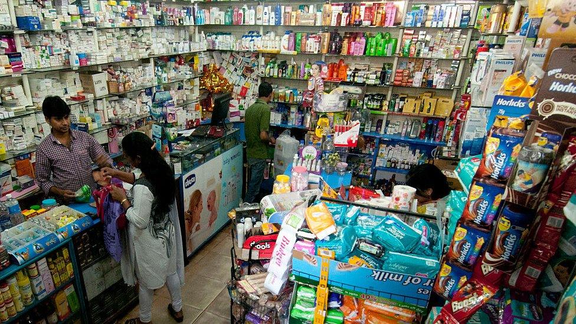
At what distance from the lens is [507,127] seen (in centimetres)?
135

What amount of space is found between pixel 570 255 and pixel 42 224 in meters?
3.47

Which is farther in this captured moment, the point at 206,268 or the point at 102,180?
the point at 206,268

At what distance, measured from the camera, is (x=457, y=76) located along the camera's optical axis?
18.6ft

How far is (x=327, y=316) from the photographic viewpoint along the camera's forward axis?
1.82m

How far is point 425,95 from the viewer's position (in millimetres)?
5922

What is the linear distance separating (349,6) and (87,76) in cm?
444

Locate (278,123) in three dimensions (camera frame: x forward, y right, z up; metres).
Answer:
(6.93, -0.19, 0.83)

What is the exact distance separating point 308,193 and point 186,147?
7.71 ft

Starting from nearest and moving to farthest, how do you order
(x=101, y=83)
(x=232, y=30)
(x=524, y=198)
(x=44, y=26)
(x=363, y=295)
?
1. (x=524, y=198)
2. (x=363, y=295)
3. (x=44, y=26)
4. (x=101, y=83)
5. (x=232, y=30)

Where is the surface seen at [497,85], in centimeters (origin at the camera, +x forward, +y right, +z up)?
(199, 128, 47)

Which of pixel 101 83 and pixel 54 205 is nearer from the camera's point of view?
pixel 54 205

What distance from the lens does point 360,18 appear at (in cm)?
585

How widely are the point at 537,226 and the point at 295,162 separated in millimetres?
2984

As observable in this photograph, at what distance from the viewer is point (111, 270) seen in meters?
3.37

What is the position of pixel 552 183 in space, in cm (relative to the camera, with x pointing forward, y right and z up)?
(114, 92, -8)

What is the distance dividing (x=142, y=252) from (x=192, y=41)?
506cm

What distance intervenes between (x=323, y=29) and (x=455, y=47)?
242 centimetres

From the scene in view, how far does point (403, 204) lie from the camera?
7.70 ft

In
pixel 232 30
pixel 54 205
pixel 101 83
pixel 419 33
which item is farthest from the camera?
pixel 232 30

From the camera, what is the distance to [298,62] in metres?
6.85

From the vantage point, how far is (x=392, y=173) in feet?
21.4

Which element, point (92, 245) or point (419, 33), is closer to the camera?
point (92, 245)
